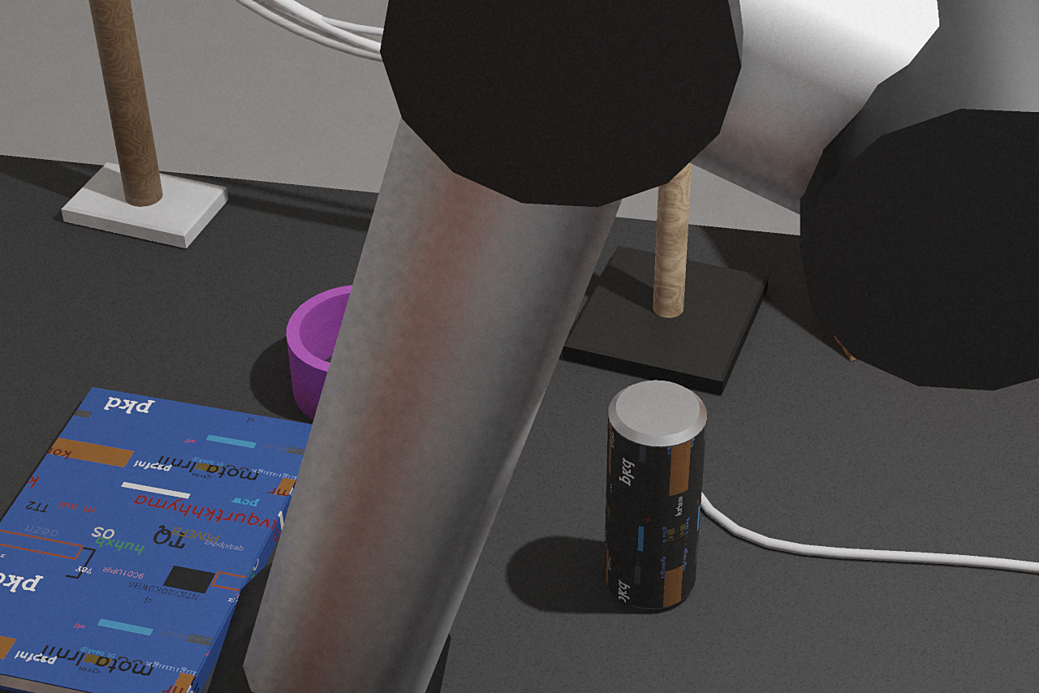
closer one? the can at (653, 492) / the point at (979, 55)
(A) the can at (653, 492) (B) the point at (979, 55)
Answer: B
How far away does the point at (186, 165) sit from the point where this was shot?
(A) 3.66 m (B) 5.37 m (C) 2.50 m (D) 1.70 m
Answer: C
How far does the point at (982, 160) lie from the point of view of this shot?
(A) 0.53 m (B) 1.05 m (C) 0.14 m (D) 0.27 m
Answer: A
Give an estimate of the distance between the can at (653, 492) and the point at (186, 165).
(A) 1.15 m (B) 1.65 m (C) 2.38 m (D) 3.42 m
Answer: B
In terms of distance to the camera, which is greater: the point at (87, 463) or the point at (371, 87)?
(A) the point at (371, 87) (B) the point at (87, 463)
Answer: A
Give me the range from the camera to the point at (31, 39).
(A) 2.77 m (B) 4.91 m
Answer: A
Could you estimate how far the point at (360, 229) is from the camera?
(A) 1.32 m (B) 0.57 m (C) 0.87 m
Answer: A
